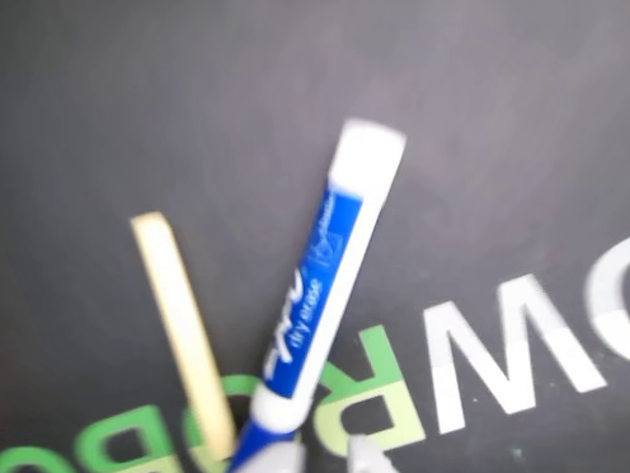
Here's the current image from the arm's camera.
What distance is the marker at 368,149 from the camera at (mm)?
It's 119mm away.
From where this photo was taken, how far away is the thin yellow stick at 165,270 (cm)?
I'd say 14.1cm.
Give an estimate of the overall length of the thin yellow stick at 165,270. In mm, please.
close to 83mm
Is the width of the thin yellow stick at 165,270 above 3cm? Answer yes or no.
no
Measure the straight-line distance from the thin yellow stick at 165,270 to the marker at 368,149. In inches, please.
roughly 2.9in
